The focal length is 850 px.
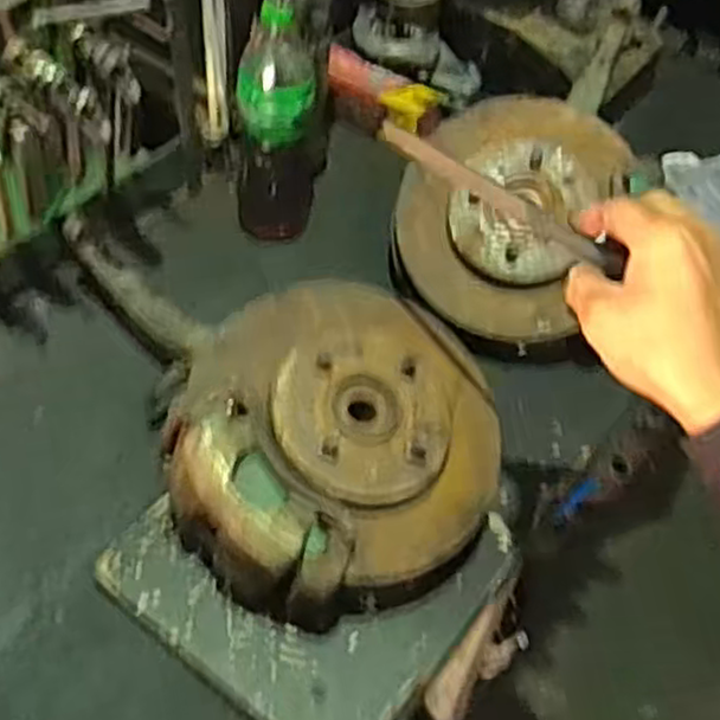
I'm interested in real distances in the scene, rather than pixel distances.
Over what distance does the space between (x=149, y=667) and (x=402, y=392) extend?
0.305 meters

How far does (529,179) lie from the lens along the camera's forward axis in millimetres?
870

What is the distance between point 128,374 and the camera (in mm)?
865

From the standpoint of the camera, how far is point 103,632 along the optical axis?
710 millimetres

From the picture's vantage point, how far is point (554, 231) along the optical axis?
53.1 centimetres

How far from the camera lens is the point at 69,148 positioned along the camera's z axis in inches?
29.77

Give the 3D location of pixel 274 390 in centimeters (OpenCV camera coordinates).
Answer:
(-6.6, 2.3, 66.0)

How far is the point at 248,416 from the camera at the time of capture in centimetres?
64.2

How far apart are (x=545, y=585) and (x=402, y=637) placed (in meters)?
0.972

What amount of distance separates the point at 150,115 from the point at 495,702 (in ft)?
3.858

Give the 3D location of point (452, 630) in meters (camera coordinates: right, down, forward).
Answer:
(0.077, 0.225, 0.708)

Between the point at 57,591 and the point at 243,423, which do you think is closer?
the point at 243,423

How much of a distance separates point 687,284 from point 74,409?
2.010ft

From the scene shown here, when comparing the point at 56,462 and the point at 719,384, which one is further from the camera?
the point at 56,462

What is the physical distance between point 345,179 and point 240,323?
427mm

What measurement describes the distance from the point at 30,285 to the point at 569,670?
1165 millimetres

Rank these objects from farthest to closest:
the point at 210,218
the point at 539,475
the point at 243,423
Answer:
the point at 210,218 > the point at 539,475 > the point at 243,423

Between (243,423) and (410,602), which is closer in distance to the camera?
(243,423)

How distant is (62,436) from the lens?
823 mm

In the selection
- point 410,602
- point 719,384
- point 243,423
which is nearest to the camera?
point 719,384

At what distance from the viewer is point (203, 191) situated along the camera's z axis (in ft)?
3.423

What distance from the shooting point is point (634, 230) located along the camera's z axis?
1.497 ft

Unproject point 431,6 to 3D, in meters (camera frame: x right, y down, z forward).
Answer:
(0.095, -0.469, 1.138)
